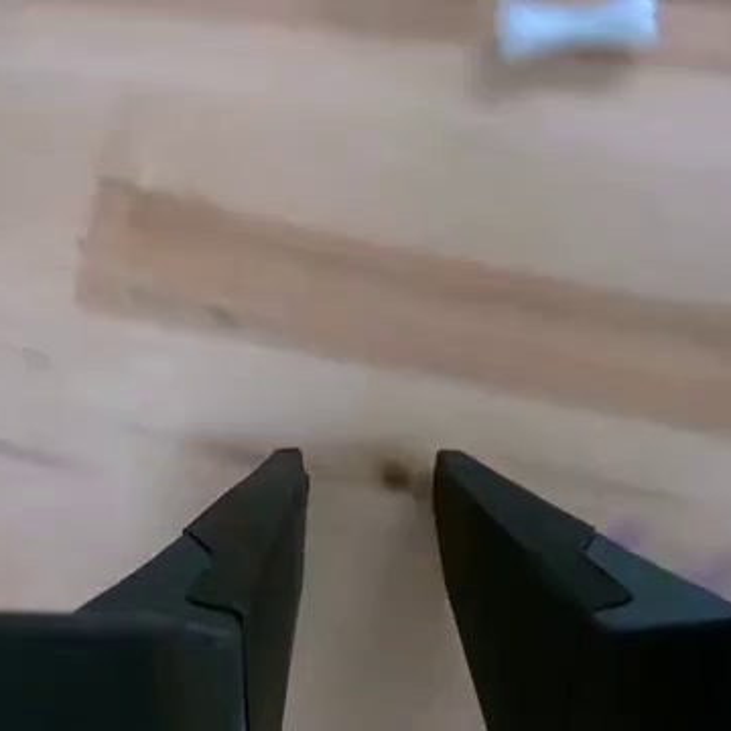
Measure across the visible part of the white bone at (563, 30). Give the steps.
True size ≈ 2.4 cm
Edges: (498, 30), (656, 30)
Size in the image = 656 - 498 = 158 px
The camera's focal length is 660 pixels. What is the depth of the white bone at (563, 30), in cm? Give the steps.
Distance = focal length · true size / size in the image = 660 · 2.4 / 158 = 10.0 cm
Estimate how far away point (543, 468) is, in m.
0.103
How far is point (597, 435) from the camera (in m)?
0.102
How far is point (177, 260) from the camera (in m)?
0.114
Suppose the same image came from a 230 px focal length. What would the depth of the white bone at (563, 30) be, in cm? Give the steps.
Distance = focal length · true size / size in the image = 230 · 2.4 / 158 = 3.5 cm
